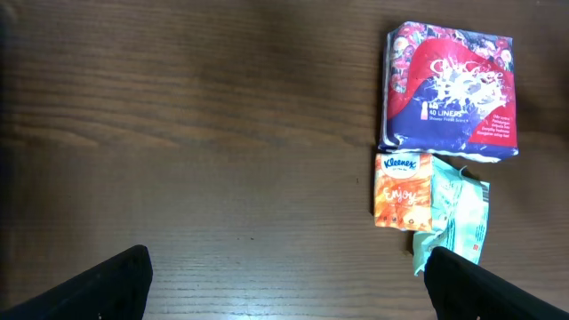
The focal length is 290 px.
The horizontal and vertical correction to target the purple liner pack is 15 cm to the right and 1 cm up.
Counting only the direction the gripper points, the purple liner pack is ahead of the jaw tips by 19 cm.
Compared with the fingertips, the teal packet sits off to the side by 17 cm to the right.
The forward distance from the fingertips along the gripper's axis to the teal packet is 17 cm.
